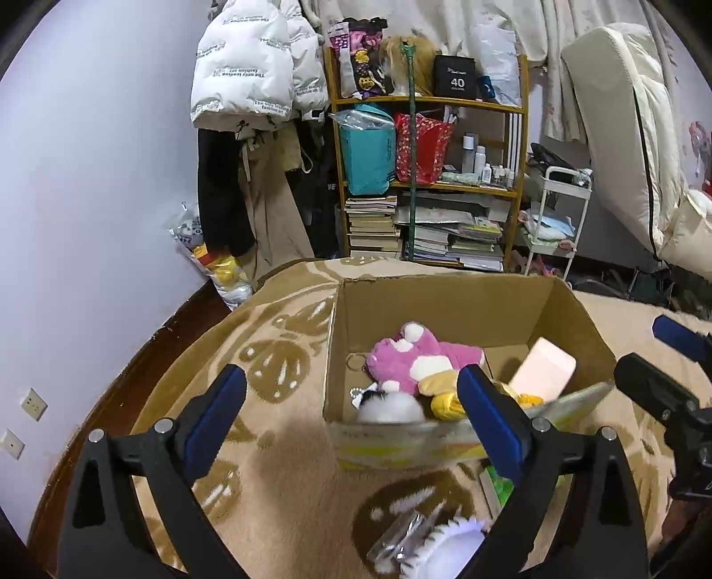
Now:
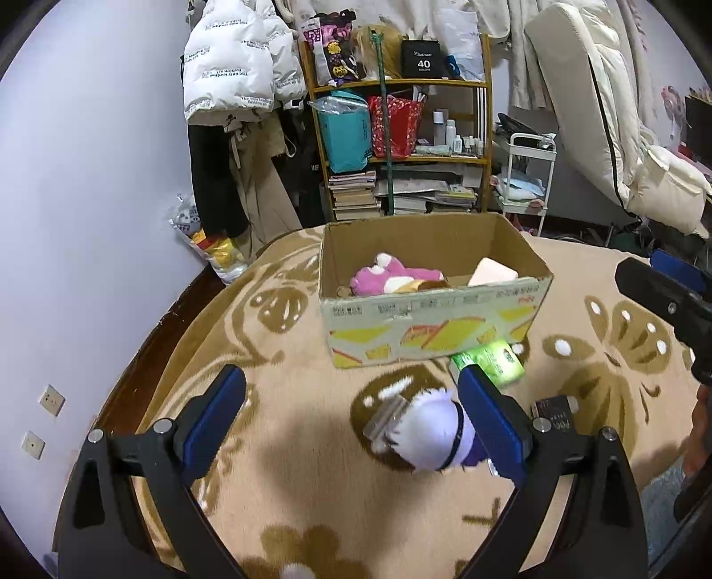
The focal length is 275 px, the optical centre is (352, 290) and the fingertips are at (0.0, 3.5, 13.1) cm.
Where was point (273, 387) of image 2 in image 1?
[258, 477]
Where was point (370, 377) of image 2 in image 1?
[382, 484]
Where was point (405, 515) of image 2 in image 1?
out of view
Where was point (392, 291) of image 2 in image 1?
[421, 377]
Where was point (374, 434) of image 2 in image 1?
[380, 556]
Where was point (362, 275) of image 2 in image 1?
[383, 350]
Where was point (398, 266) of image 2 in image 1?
[432, 341]
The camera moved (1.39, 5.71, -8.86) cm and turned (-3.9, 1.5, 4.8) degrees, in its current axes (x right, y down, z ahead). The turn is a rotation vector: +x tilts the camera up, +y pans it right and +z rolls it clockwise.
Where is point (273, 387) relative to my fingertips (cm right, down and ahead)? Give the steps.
In image 1: (258, 477)
Lens distortion: too large to triangulate
Depth by eye ≈ 30.4 cm
Right of the camera ≈ -9.5 cm
Down from the camera ≈ 11.6 cm
Offset = (right, down, depth) - fingertips = (-9.5, 11.6, 30.4) - (0.0, 3.5, 13.1) = (-9.5, 8.1, 17.3) cm
Is that point where the fingertips would close? no
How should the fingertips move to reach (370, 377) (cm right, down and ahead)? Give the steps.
In image 1: (382, 484)
Lens distortion: too large to triangulate
Depth by eye ≈ 30.0 cm
Right of the camera ≈ 2.1 cm
Down from the camera ≈ 9.9 cm
Offset = (right, down, depth) - fingertips = (2.1, 9.9, 30.0) - (0.0, 3.5, 13.1) = (2.1, 6.4, 16.9) cm
Is that point where the fingertips would close? no
